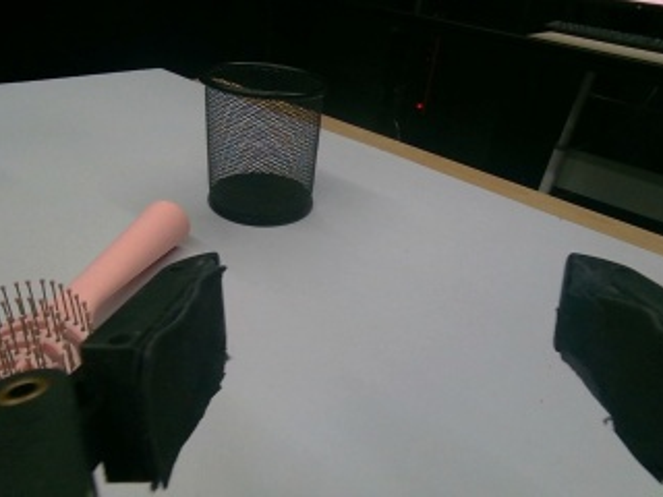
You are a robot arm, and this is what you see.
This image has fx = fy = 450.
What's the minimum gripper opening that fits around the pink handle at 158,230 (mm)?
23 mm
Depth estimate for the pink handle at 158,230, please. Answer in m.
0.266 m
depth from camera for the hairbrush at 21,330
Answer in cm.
19.7 cm
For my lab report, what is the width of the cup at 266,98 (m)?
0.077 m
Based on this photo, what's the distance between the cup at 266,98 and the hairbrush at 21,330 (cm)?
18.2 cm
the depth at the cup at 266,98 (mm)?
285 mm
